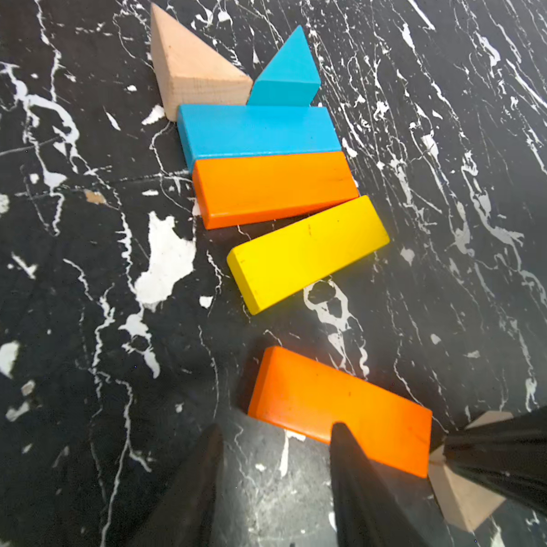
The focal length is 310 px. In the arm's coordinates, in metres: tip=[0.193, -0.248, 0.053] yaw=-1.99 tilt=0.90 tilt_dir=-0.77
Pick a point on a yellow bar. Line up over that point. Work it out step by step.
Yellow bar: pixel (283, 260)
Where the gripper would land: (245, 427)
Offset right in the picture ≈ 0.015 m
Offset up in the picture ≈ 0.068 m
Picture right, in the arm's axes = (cos(yaw), sin(yaw)) = (cos(-1.99), sin(-1.99)) = (-0.407, -0.913)
Picture up, in the arm's axes = (-sin(yaw), cos(yaw)) = (0.913, -0.407)
Move = offset right * picture right + offset up * picture up = 0.015 * (-0.407, -0.913) + 0.068 * (0.913, -0.407) = (0.056, -0.041) m
Target = tip + move = (0.193, -0.248) + (0.056, -0.041) = (0.249, -0.289) m
Length of the move = sqrt(0.056^2 + (-0.041)^2) = 0.069 m
Lined up to begin with (within 0.02 m)? 0.069 >= 0.02, so no
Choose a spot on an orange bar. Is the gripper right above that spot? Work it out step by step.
Orange bar: pixel (304, 395)
Where the gripper would land: (245, 427)
Offset right in the picture ≈ 0.023 m
Offset up in the picture ≈ 0.011 m
Picture right, in the arm's axes = (cos(yaw), sin(yaw)) = (cos(-1.99), sin(-1.99)) = (-0.407, -0.913)
Picture up, in the arm's axes = (-sin(yaw), cos(yaw)) = (0.913, -0.407)
Move = offset right * picture right + offset up * picture up = 0.023 * (-0.407, -0.913) + 0.011 * (0.913, -0.407) = (0.001, -0.025) m
Target = tip + move = (0.193, -0.248) + (0.001, -0.025) = (0.194, -0.273) m
Length of the move = sqrt(0.001^2 + (-0.025)^2) = 0.025 m
Lined up (within 0.02 m)? 0.025 >= 0.02, so no
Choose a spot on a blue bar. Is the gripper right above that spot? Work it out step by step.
Blue bar: pixel (219, 131)
Where the gripper would land: (245, 427)
Offset right in the picture ≈ -0.020 m
Offset up in the picture ≈ 0.128 m
Picture right, in the arm's axes = (cos(yaw), sin(yaw)) = (cos(-1.99), sin(-1.99)) = (-0.407, -0.913)
Picture up, in the arm's axes = (-sin(yaw), cos(yaw)) = (0.913, -0.407)
Move = offset right * picture right + offset up * picture up = -0.020 * (-0.407, -0.913) + 0.128 * (0.913, -0.407) = (0.125, -0.034) m
Target = tip + move = (0.193, -0.248) + (0.125, -0.034) = (0.318, -0.282) m
Length of the move = sqrt(0.125^2 + (-0.034)^2) = 0.130 m
Lined up (within 0.02 m)? 0.130 >= 0.02, so no
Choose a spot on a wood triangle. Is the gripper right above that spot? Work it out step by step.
Wood triangle: pixel (198, 78)
Where the gripper would land: (245, 427)
Offset right in the picture ≈ -0.034 m
Offset up in the picture ≈ 0.140 m
Picture right, in the arm's axes = (cos(yaw), sin(yaw)) = (cos(-1.99), sin(-1.99)) = (-0.407, -0.913)
Picture up, in the arm's axes = (-sin(yaw), cos(yaw)) = (0.913, -0.407)
Move = offset right * picture right + offset up * picture up = -0.034 * (-0.407, -0.913) + 0.140 * (0.913, -0.407) = (0.142, -0.026) m
Target = tip + move = (0.193, -0.248) + (0.142, -0.026) = (0.335, -0.274) m
Length of the move = sqrt(0.142^2 + (-0.026)^2) = 0.144 m
Lined up (within 0.02 m)? 0.144 >= 0.02, so no
